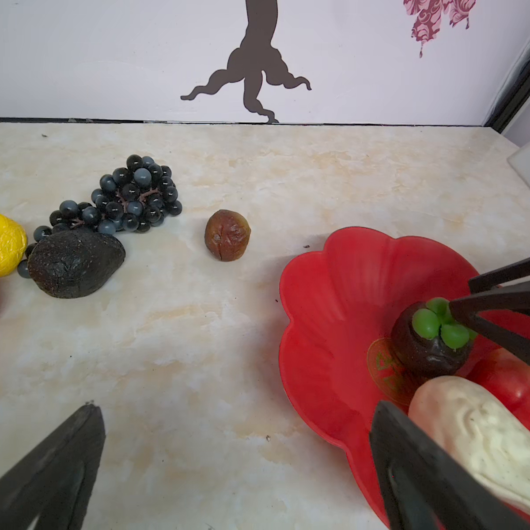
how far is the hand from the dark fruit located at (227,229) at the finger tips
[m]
0.225 m from the fingertips.

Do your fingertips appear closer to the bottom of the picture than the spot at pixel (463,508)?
No.

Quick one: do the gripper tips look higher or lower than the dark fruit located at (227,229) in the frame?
In the frame, the gripper tips appear lower than the dark fruit located at (227,229).

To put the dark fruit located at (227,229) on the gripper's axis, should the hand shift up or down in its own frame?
The gripper should go down.

